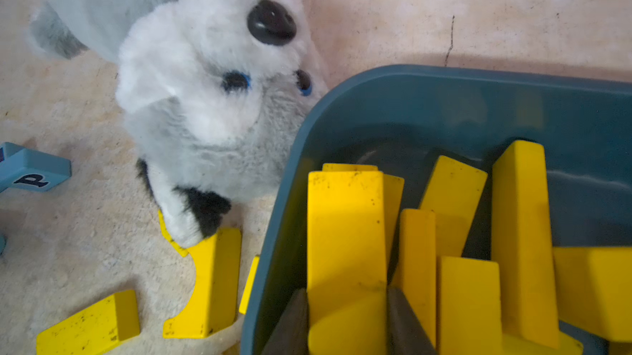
sideways alignment to the dark blue bin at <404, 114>	Right by 1.3 in.
Cam-frame fingertip up/down to face the fluffy grey plush toy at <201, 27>	Up.
the yellow bar at <521, 224> in-plane end effector correction	Right by 3.2 in and up by 0.7 in.
the yellow bar at <521, 224> along-axis offset from fingertips	1.1 in.
the fluffy grey plush toy left or right of hand	Left.
